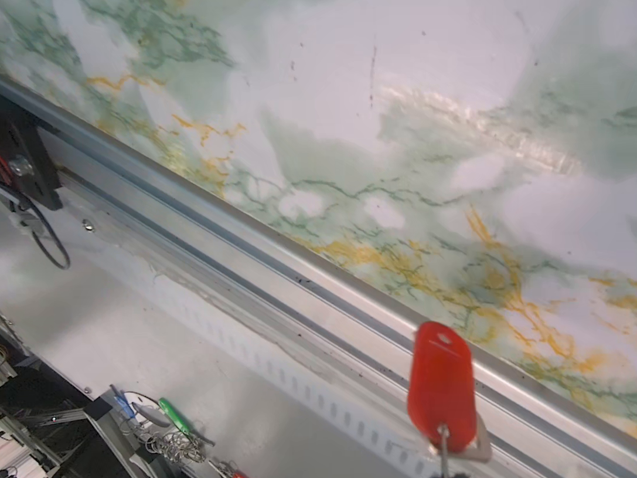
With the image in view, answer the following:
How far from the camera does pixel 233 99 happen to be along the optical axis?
0.18m

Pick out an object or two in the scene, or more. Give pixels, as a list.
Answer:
- red-tagged key (440, 382)

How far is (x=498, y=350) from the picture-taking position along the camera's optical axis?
0.15 m

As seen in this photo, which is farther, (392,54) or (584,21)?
(392,54)

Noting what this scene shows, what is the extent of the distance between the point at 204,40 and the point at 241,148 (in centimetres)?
3.9

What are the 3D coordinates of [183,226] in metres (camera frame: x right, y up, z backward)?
(-0.072, 0.006, -0.267)

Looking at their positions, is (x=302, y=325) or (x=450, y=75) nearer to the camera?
(x=450, y=75)

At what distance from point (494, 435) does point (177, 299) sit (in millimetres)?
241

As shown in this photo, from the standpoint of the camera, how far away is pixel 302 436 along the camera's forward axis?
1.048ft

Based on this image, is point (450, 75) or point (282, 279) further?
point (282, 279)

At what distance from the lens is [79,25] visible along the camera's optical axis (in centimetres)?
23.0

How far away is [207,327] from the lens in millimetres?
321

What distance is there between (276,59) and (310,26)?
0.068ft

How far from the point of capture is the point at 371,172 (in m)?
0.15

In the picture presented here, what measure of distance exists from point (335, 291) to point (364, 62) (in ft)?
0.34

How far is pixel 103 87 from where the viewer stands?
24.5cm

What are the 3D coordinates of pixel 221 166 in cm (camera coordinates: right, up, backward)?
(-4.1, 3.1, -21.1)

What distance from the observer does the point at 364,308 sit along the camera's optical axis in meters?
0.19
